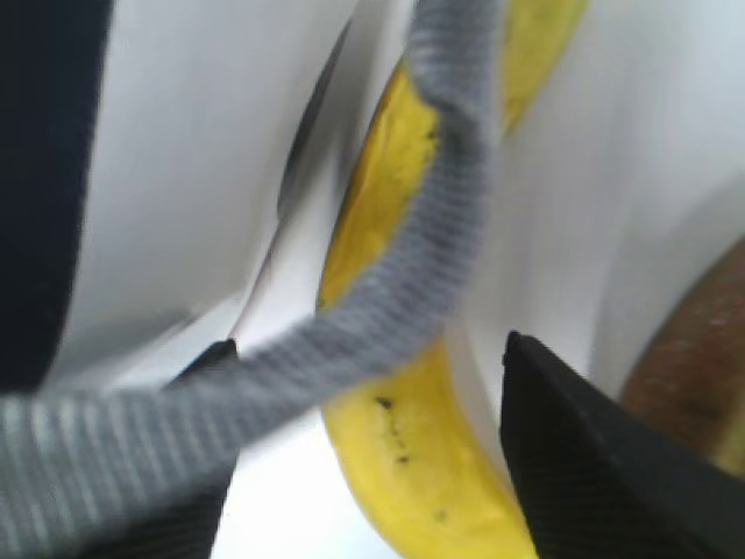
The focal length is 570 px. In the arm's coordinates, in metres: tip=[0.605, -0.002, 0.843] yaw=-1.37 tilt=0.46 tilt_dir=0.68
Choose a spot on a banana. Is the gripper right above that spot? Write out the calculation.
Banana: pixel (406, 466)
Going straight down, the gripper lands at: (407, 335)
Offset right in the picture ≈ 0.003 m
Offset up in the picture ≈ -0.029 m
Picture right, in the arm's axes = (cos(yaw), sin(yaw)) = (cos(-1.37), sin(-1.37)) = (0.199, -0.980)
Picture up, in the arm's axes = (-sin(yaw), cos(yaw)) = (0.980, 0.199)
Move = offset right * picture right + offset up * picture up = 0.003 * (0.199, -0.980) + (-0.029) * (0.980, 0.199) = (-0.028, -0.009) m
Goal = tip + move = (0.605, -0.002) + (-0.028, -0.009) = (0.577, -0.011) m
Distance to move = sqrt((-0.028)^2 + (-0.009)^2) = 0.029 m
Lined up (within 0.02 m)? 0.029 >= 0.02, so no
